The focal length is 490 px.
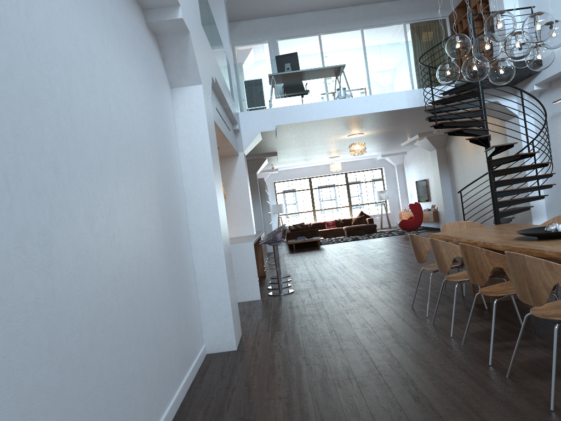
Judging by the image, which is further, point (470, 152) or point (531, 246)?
point (470, 152)

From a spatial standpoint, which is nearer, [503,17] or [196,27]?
[503,17]

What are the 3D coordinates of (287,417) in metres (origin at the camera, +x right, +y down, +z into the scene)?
(0.04, 1.26, 2.95)

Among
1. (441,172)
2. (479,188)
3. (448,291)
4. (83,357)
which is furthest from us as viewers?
(441,172)

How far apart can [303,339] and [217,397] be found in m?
1.40

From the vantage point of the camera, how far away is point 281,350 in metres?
4.42

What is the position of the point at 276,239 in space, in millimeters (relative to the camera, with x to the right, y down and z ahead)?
(-62, 442, 7326)

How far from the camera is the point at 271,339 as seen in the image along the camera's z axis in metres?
4.82

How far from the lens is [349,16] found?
12.7 metres

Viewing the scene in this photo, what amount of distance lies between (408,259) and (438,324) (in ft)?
16.4

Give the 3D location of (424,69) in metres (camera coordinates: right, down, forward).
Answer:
(2.92, -2.85, 9.87)

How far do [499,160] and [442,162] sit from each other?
6774mm

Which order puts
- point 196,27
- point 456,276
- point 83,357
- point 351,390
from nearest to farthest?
point 83,357 < point 351,390 < point 456,276 < point 196,27

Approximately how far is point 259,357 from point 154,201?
1.73 metres

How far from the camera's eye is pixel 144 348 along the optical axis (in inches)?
110

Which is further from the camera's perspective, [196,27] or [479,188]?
[479,188]

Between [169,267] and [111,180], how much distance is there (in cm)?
118

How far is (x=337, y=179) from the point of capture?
68.5 feet

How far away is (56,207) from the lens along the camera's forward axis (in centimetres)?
193

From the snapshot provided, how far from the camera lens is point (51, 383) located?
172cm

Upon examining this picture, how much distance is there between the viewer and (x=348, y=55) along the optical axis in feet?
32.4

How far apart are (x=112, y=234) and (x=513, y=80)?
9.01m

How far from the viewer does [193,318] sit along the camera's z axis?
169 inches
